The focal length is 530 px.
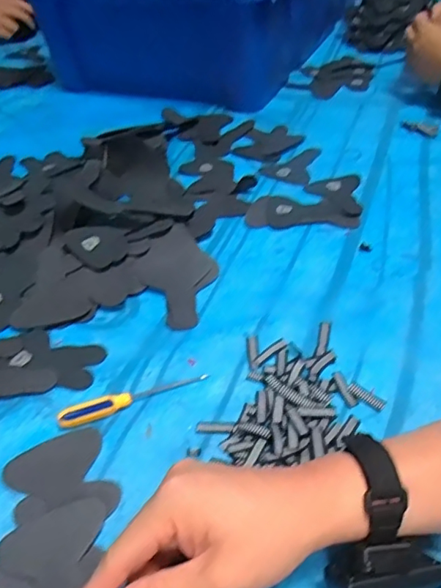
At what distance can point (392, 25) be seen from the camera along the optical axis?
95.4cm

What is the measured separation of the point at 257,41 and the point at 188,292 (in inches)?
18.48

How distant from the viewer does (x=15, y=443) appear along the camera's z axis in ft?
1.457

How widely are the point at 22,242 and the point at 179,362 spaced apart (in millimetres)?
260

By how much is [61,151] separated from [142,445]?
56.5cm

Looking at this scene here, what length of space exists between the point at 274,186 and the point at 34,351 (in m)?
0.361

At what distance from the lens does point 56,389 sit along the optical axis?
48.0 centimetres

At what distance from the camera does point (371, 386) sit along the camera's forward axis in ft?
1.430

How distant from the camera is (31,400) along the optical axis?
47.4 centimetres

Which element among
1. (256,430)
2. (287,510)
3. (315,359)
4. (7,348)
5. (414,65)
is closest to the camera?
(287,510)

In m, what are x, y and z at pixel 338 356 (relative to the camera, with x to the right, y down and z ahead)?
(0.105, 0.056, 0.463)

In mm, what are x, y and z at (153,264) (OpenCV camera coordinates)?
(-69, -29, 580)

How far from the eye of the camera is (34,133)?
89.4cm

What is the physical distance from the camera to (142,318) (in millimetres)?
542

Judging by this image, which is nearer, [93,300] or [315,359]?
[315,359]

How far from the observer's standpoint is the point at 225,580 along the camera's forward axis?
265 mm

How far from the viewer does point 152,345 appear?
0.507m

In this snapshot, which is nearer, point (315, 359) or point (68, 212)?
point (315, 359)

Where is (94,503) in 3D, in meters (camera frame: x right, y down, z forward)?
(-0.093, 0.156, 0.391)

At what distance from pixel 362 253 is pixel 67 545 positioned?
394 mm

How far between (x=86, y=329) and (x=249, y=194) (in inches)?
10.89

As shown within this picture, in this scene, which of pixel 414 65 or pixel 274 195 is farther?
pixel 414 65

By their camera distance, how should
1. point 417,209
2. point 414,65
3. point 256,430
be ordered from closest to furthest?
point 256,430, point 417,209, point 414,65
